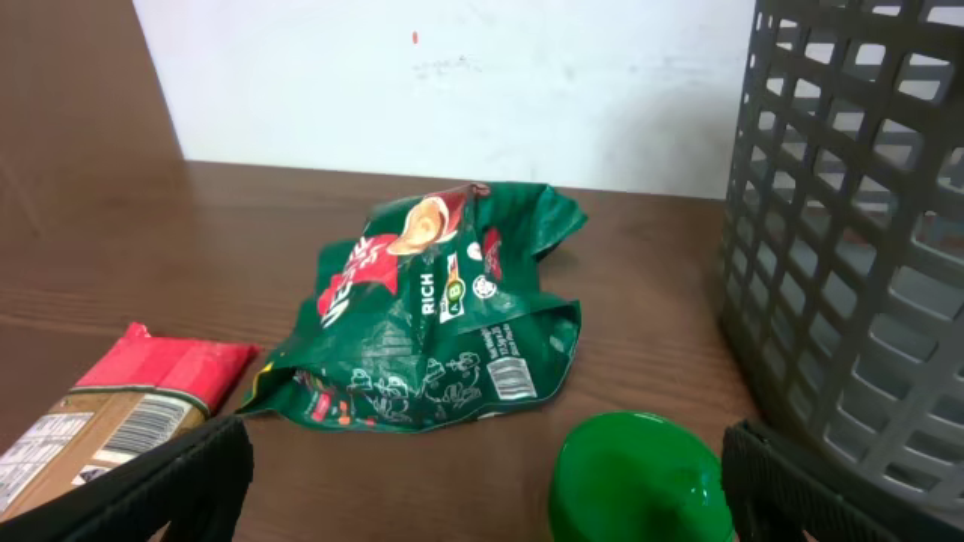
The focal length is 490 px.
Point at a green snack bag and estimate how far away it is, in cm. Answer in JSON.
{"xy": [430, 316], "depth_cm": 27.7}
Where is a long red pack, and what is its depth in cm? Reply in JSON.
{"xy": [128, 399], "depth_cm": 28.3}
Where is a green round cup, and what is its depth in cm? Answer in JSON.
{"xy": [640, 482], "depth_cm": 18.3}
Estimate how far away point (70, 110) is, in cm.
53.5
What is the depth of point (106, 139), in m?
0.580
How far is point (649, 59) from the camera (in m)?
0.518
